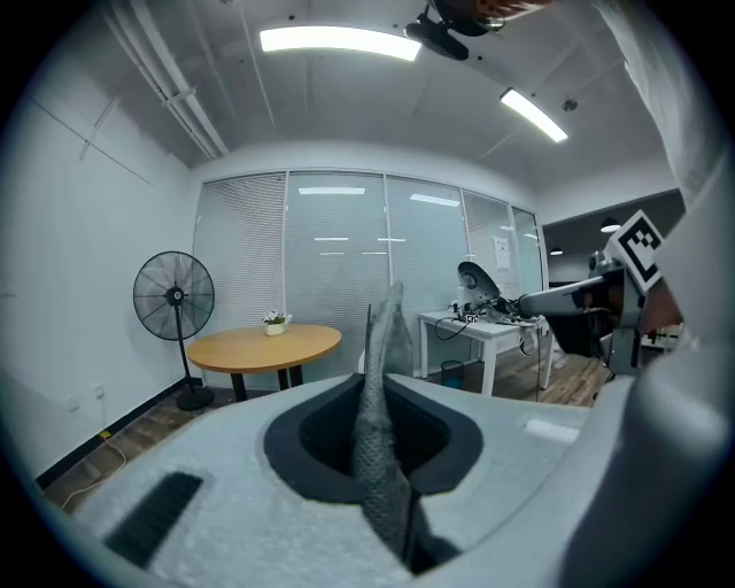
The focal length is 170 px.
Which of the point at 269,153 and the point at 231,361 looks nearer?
the point at 231,361

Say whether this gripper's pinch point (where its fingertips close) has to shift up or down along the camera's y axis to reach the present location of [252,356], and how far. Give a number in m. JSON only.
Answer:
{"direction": "down", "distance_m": 0.268}

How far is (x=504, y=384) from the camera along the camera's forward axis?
54.37 inches

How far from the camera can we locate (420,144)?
76.51 inches

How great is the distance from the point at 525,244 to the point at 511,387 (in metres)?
2.435

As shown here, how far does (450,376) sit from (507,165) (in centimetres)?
377.6

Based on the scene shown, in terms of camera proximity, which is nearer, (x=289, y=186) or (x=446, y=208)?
(x=289, y=186)

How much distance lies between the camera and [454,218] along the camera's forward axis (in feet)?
6.599

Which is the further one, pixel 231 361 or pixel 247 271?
pixel 247 271

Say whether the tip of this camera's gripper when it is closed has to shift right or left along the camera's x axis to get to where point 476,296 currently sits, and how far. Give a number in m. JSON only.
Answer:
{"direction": "right", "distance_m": 0.917}

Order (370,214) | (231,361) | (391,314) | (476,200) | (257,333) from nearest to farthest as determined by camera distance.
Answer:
1. (391,314)
2. (231,361)
3. (257,333)
4. (370,214)
5. (476,200)

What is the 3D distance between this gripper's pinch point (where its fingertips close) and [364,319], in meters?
1.680

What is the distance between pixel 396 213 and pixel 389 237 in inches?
12.24

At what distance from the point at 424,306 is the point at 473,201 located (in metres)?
1.708

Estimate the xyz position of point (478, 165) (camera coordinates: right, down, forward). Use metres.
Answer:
(1.796, -1.996, 2.151)

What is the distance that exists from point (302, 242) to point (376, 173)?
3.872 ft

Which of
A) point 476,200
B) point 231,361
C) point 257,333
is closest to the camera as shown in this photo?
point 231,361

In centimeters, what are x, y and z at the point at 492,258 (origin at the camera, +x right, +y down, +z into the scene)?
(177.7, -43.4, 212.8)

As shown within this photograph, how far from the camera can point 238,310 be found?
1.513m

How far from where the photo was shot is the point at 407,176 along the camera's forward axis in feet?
6.147

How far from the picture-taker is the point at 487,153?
219.5 cm

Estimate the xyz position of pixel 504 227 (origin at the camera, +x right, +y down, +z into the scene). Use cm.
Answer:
(217.0, -97.0, 221.9)

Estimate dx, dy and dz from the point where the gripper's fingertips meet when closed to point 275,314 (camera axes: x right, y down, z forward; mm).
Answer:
(-657, 121, 1024)

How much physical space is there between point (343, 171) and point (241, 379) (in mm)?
2170

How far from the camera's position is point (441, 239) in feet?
6.440

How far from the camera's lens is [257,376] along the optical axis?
5.060 feet

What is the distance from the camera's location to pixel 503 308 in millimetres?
1269
